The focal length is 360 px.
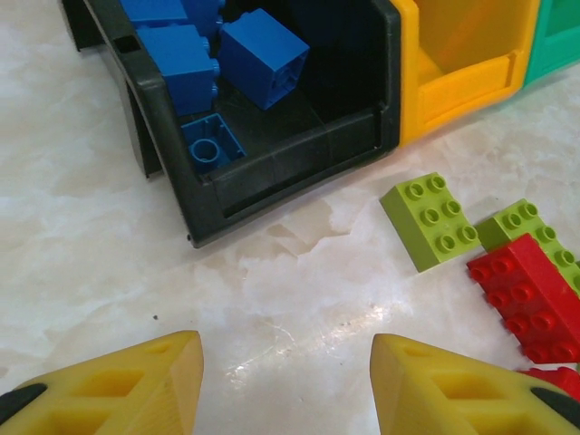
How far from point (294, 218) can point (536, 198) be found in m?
0.18

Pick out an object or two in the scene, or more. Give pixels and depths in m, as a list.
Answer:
- black bin [299, 154]: 0.160 m
- orange-yellow bin [462, 82]: 0.206 m
- lime lego [430, 220]: 0.185 m

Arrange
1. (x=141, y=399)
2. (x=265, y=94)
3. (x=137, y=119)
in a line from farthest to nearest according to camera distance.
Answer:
1. (x=265, y=94)
2. (x=137, y=119)
3. (x=141, y=399)

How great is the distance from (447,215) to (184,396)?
6.50 inches

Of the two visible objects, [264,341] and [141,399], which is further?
[264,341]

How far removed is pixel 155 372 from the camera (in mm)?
69

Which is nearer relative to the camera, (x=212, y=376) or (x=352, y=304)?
(x=212, y=376)

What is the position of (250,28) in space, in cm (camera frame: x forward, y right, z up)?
(19.4, -1.8, 10.5)

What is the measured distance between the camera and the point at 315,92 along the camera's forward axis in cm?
21.5

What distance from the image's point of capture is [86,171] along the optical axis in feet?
0.58

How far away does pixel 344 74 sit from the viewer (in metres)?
0.19

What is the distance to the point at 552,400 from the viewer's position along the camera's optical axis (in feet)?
0.20

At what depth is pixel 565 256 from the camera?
204 mm

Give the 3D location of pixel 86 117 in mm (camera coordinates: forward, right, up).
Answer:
(188, -105, 55)

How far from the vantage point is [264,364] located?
0.16 metres

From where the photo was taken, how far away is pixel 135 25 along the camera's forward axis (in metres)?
0.18

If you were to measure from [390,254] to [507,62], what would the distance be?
0.15m
